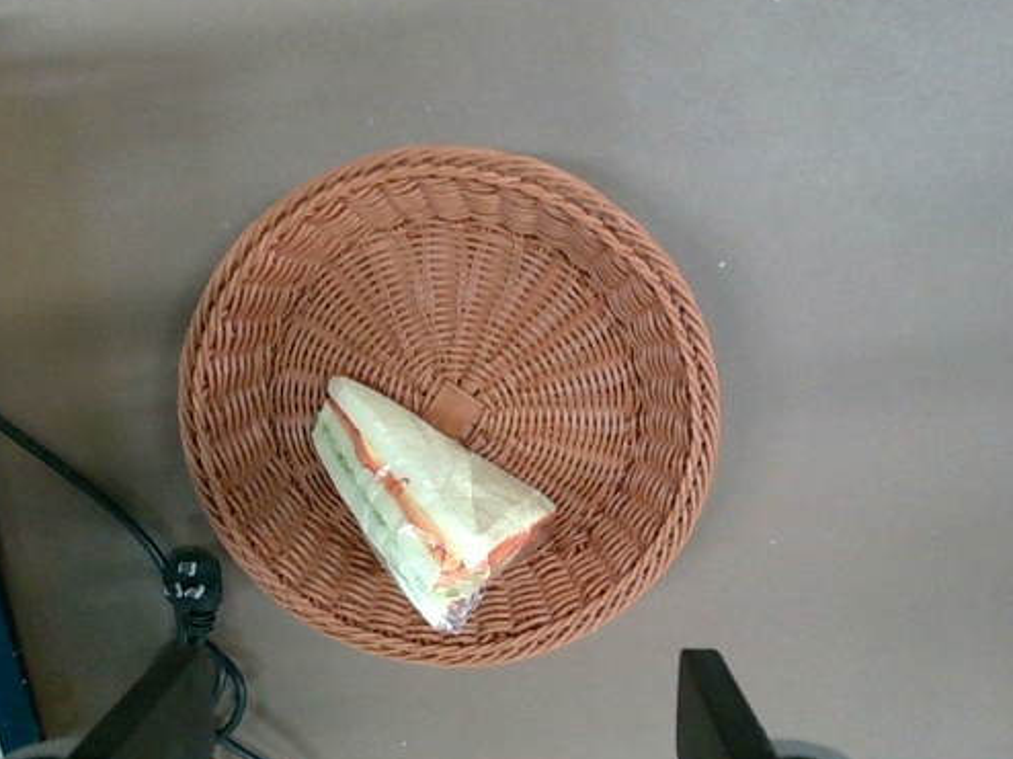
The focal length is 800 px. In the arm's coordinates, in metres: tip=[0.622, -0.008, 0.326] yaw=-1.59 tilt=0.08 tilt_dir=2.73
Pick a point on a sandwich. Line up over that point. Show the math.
Sandwich: pixel (429, 499)
Going straight down, the gripper lands at: (502, 372)
Gap right in the picture ≈ -0.033 m
Gap up in the picture ≈ -0.049 m
Picture right, in the arm's axes = (cos(yaw), sin(yaw)) = (cos(-1.59), sin(-1.59)) = (-0.019, -1.000)
Picture up, in the arm's axes = (-sin(yaw), cos(yaw)) = (1.000, -0.019)
Move = gap right · picture right + gap up · picture up = -0.033 · (-0.019, -1.000) + (-0.049) · (1.000, -0.019) = (-0.048, 0.034) m
Goal = tip + move = (0.622, -0.008) + (-0.048, 0.034) = (0.574, 0.026) m
Distance to move = √((-0.048)² + 0.034²) = 0.059 m
Lined up before the move (within 0.02 m)? 0.059 ≥ 0.02, so no
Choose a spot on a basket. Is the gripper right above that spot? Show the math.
Basket: pixel (525, 253)
Going straight down, the gripper lands at: (502, 372)
Gap right in the picture ≈ 0.014 m
Gap up in the picture ≈ 0.066 m
Picture right, in the arm's axes = (cos(yaw), sin(yaw)) = (cos(-1.59), sin(-1.59)) = (-0.019, -1.000)
Picture up, in the arm's axes = (-sin(yaw), cos(yaw)) = (1.000, -0.019)
Move = gap right · picture right + gap up · picture up = 0.014 · (-0.019, -1.000) + 0.066 · (1.000, -0.019) = (0.066, -0.015) m
Goal = tip + move = (0.622, -0.008) + (0.066, -0.015) = (0.688, -0.023) m
Distance to move = √(0.066² + (-0.015)²) = 0.068 m
Lined up (within 0.02 m)? 0.068 ≥ 0.02, so no
